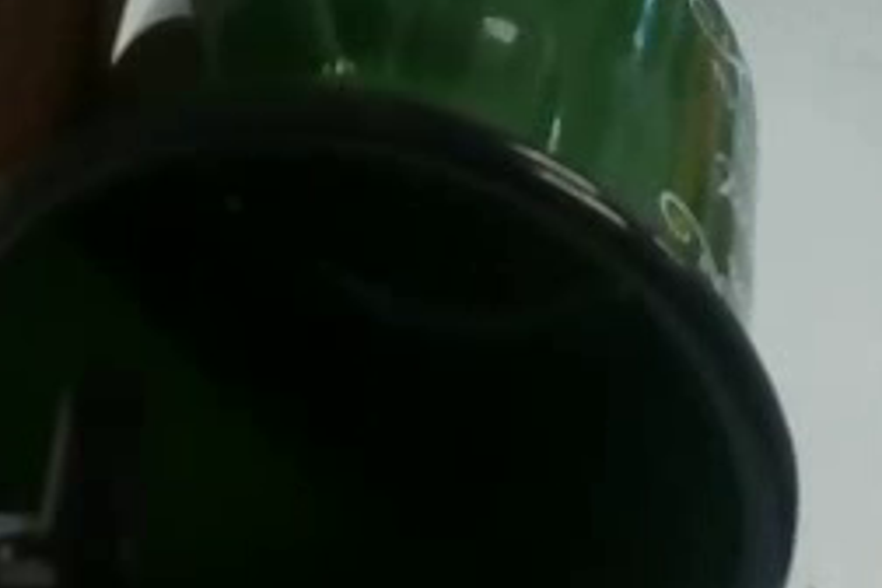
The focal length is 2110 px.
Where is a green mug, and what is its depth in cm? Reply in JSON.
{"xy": [498, 418], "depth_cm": 25.5}
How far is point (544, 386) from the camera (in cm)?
25.1
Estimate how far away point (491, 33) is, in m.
0.214
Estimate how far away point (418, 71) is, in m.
0.206
